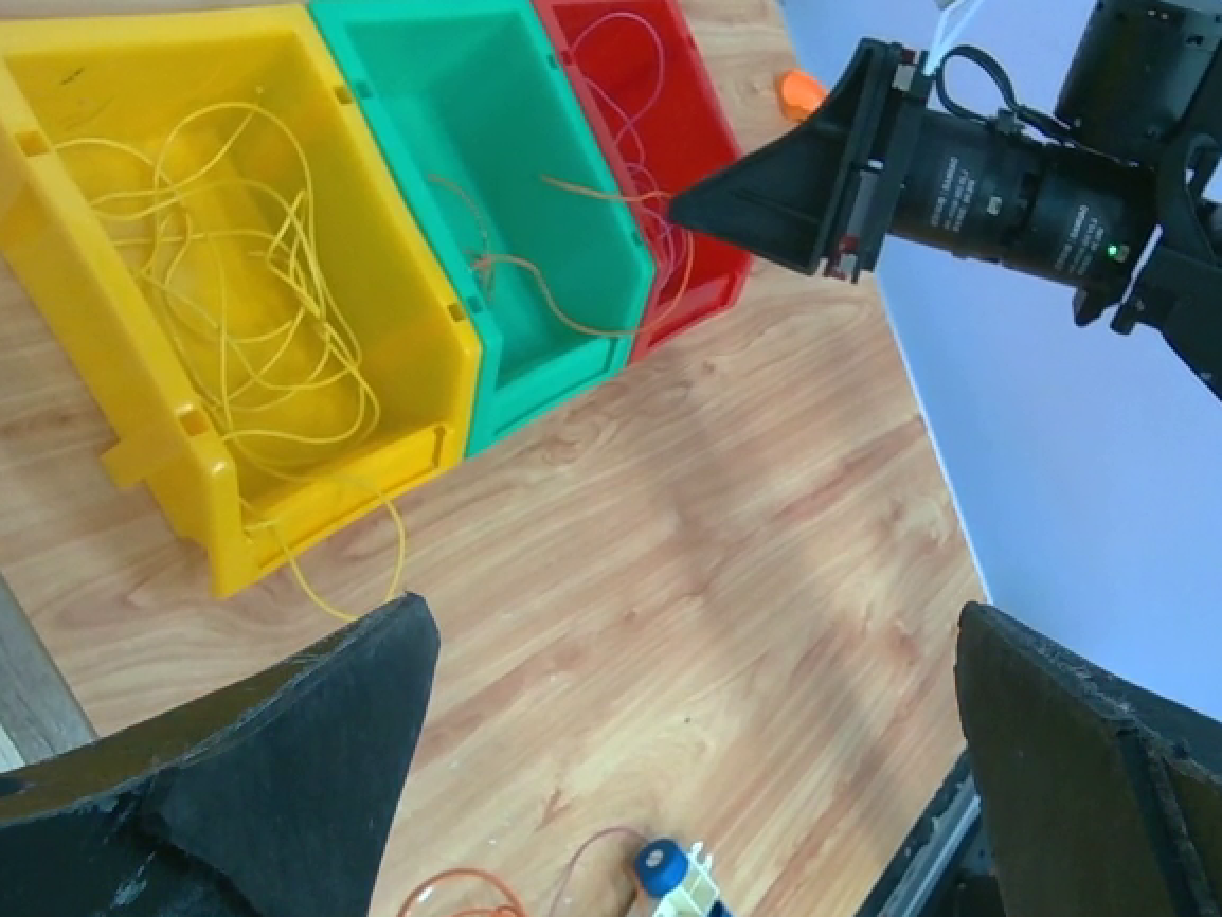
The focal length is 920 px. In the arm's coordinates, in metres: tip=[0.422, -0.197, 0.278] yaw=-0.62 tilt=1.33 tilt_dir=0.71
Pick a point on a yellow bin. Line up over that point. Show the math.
Yellow bin: at (274, 456)
Where the gripper would land: (165, 732)
Error right in the picture ≈ 0.019 m
Error up in the picture ≈ 0.112 m
Picture right, in the arm's axes = (cos(yaw), sin(yaw)) = (cos(-0.62), sin(-0.62)) = (0.814, -0.581)
Picture up, in the arm's axes = (-sin(yaw), cos(yaw)) = (0.581, 0.814)
Move = error right × picture right + error up × picture up = 0.019 × (0.814, -0.581) + 0.112 × (0.581, 0.814) = (0.081, 0.080) m
New position = tip + move = (0.422, -0.197) + (0.081, 0.080) = (0.503, -0.117) m
Length of the move = √(0.081² + 0.080²) = 0.114 m
Lined up already (within 0.02 m)? 0.114 ≥ 0.02, so no
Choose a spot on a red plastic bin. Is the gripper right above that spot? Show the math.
Red plastic bin: at (604, 43)
Where the gripper would land: (165, 732)
Error right in the picture ≈ 0.130 m
Error up in the picture ≈ 0.373 m
Picture right, in the arm's axes = (cos(yaw), sin(yaw)) = (cos(-0.62), sin(-0.62)) = (0.814, -0.581)
Picture up, in the arm's axes = (-sin(yaw), cos(yaw)) = (0.581, 0.814)
Move = error right × picture right + error up × picture up = 0.130 × (0.814, -0.581) + 0.373 × (0.581, 0.814) = (0.323, 0.228) m
New position = tip + move = (0.422, -0.197) + (0.323, 0.228) = (0.745, 0.031) m
Length of the move = √(0.323² + 0.228²) = 0.395 m
Lined up (within 0.02 m)? 0.395 ≥ 0.02, so no
